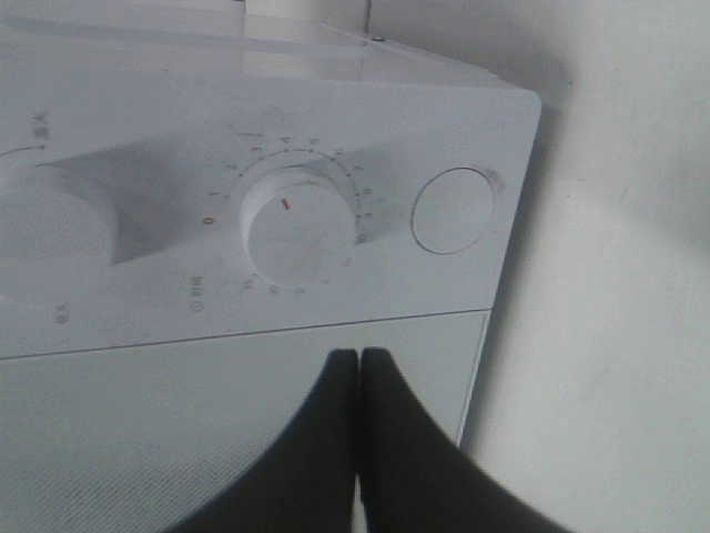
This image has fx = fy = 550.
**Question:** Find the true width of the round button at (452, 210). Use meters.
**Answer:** 0.035 metres.

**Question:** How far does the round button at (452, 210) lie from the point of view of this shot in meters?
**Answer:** 0.212 metres.

